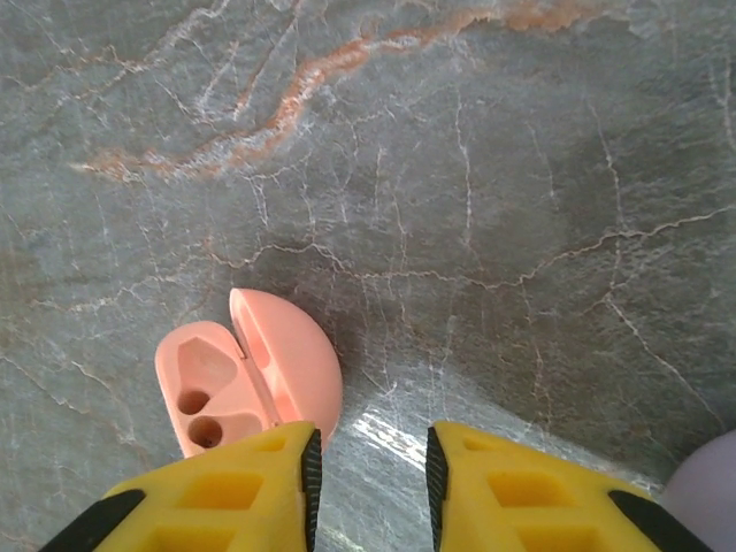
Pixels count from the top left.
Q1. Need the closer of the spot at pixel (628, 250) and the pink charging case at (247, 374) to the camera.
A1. The spot at pixel (628, 250)

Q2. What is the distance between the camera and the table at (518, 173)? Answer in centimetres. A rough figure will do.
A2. ~9 centimetres

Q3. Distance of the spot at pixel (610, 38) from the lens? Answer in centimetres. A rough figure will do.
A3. ~8 centimetres

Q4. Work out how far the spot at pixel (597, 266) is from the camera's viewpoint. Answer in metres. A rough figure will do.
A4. ~0.09 metres

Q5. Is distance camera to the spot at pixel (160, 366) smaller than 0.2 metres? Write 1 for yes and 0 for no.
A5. 1

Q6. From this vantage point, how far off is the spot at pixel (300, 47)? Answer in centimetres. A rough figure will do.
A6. ~11 centimetres

